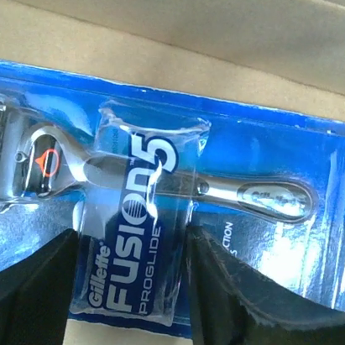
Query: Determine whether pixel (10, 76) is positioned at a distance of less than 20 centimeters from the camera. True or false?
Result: true
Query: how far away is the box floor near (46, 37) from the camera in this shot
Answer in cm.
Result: Depth: 15.1 centimeters.
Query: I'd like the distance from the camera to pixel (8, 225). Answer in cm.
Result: Close to 15.0 centimeters.
